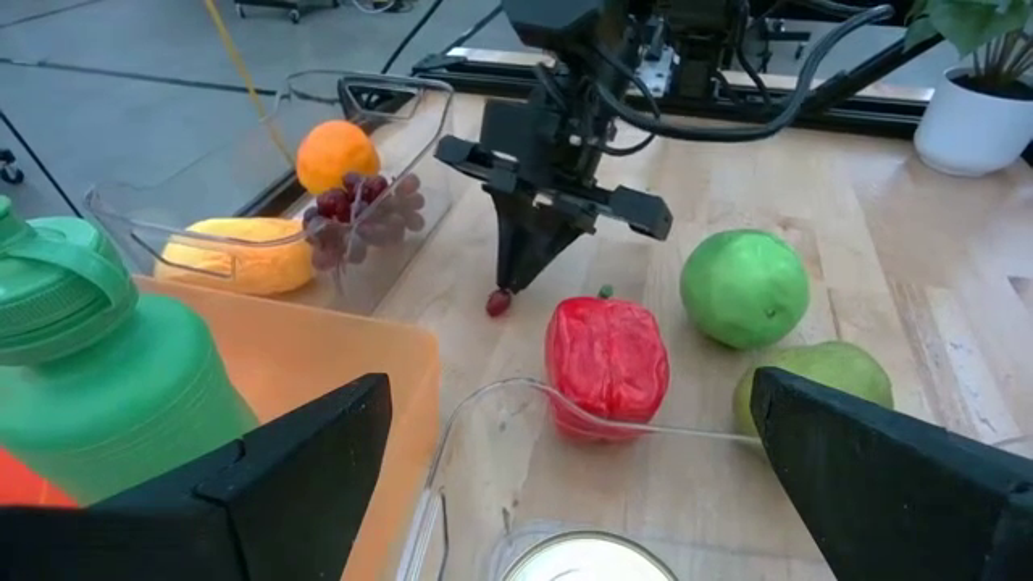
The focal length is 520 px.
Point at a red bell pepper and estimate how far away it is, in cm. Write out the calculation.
Location: (606, 363)
Endpoints: (546, 344), (669, 369)
Size in the image = sqrt((669 - 546)**2 + (369 - 344)**2) = 126 px
Physical size ~ 6.9 cm
Depth = focal length * physical size / size in the image = 520 * 6.9 / 126 = 28.5 cm
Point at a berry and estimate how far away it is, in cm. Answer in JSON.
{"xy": [499, 302], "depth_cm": 38.7}
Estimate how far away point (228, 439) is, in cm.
21.3
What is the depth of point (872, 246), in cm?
44.9
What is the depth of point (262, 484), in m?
0.064
